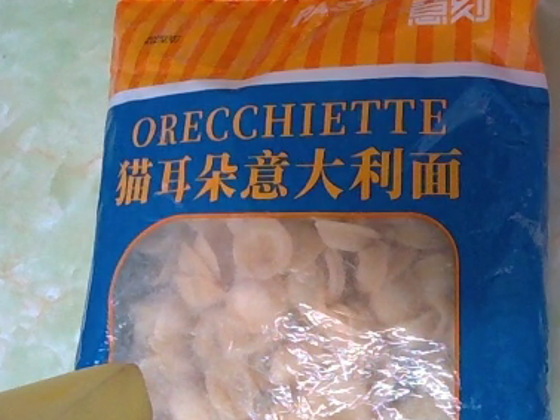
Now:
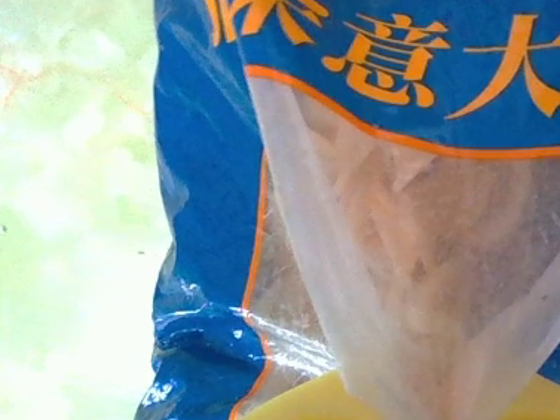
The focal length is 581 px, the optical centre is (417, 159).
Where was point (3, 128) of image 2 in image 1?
[35, 339]
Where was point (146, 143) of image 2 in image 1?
hidden
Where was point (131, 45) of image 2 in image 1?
hidden
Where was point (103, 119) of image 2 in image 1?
hidden
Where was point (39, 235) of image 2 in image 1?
hidden
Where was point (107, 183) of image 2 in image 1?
hidden
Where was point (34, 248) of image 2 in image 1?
out of view
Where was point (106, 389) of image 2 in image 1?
out of view
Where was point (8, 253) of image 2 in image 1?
out of view
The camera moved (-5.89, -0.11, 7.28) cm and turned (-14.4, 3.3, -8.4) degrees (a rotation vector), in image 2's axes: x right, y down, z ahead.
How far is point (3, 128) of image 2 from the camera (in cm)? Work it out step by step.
In image 1: (35, 339)
Lens distortion: too large to triangulate
Depth ≈ 16.7 cm
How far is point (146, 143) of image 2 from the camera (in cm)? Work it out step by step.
In image 1: hidden, so can't triangulate
Depth ≈ 16.4 cm
